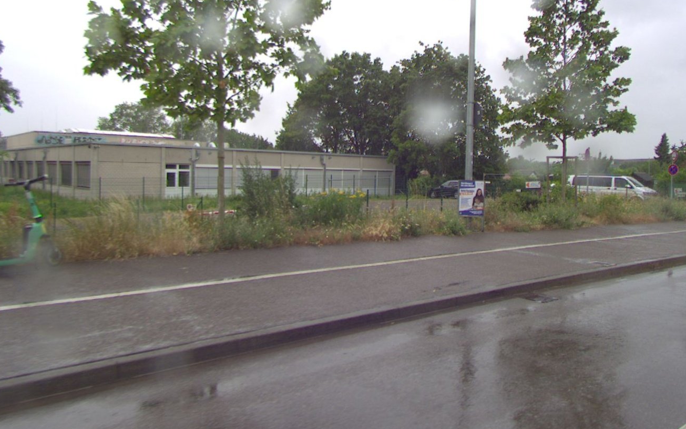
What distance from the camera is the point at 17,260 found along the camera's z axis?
6706 millimetres

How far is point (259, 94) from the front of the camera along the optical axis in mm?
10478

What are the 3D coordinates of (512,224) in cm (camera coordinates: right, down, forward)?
(444, 24, 1365)

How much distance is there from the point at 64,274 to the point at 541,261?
7.35m

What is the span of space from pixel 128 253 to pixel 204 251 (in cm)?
116

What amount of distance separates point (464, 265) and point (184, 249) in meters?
4.57

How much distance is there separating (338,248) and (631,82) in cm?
1155

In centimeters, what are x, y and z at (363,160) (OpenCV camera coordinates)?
(210, -525, 5263)

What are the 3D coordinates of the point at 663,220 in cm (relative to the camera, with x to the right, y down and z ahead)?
(1101, 20, 1778)

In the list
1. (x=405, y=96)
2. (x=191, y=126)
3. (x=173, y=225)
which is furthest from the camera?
(x=405, y=96)

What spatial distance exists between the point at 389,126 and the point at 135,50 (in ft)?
166

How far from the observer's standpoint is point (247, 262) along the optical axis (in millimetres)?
7903

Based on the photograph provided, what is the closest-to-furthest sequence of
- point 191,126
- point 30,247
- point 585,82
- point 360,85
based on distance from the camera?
point 30,247 → point 191,126 → point 585,82 → point 360,85

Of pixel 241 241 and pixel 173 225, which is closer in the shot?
pixel 173 225

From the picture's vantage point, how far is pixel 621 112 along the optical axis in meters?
15.6

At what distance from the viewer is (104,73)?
8.68 metres

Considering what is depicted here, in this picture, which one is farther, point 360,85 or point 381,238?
point 360,85

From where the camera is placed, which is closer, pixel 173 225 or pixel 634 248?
pixel 173 225

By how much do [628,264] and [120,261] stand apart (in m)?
8.41

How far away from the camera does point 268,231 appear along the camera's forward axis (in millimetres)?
9714

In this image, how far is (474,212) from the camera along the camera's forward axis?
13.1 m

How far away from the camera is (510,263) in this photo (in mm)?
8801

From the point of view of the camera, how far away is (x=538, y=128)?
1711 cm
